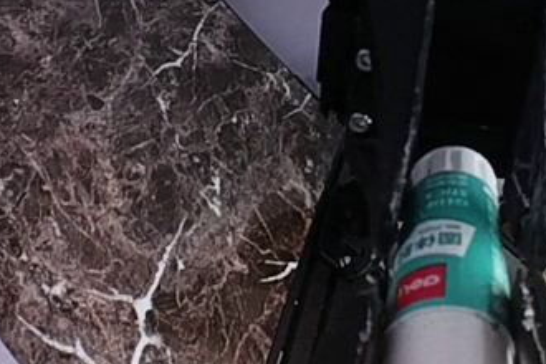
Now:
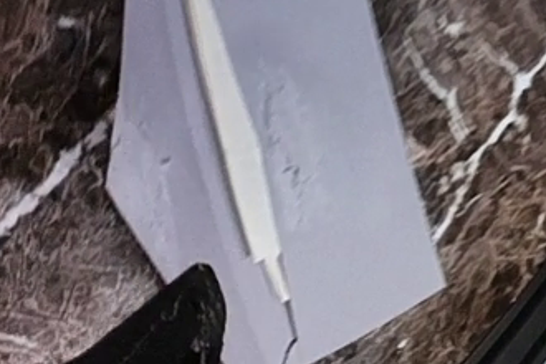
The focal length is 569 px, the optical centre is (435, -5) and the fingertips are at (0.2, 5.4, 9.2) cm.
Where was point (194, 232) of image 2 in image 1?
out of view
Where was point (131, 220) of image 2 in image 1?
out of view
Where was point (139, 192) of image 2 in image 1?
out of view
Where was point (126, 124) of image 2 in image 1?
out of view
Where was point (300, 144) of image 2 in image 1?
out of view
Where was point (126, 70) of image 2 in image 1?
out of view
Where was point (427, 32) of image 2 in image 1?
[35, 302]
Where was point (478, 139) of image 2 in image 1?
out of view
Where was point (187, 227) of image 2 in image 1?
out of view
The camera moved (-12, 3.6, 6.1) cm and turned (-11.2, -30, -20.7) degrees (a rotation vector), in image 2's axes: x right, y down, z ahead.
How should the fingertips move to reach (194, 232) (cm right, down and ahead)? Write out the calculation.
Match in image 1: out of view, so can't triangulate
Estimated depth ~ 19.7 cm
Right of the camera ~ -9.5 cm
Down from the camera ~ 9.3 cm
From the fingertips = (right, down, depth) - fingertips = (-9.5, 9.3, 19.7) - (0.2, 5.4, 9.2) = (-9.7, 3.9, 10.5) cm
If I closed now, would that point be between the fingertips? no
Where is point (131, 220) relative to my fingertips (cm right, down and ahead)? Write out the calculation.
Match in image 1: out of view, so can't triangulate
Estimated depth ~ 16.5 cm
Right of the camera ~ -10.4 cm
Down from the camera ~ 7.7 cm
From the fingertips = (right, down, depth) - fingertips = (-10.4, 7.7, 16.5) - (0.2, 5.4, 9.2) = (-10.6, 2.3, 7.3) cm
If I closed now, would that point be between the fingertips? no
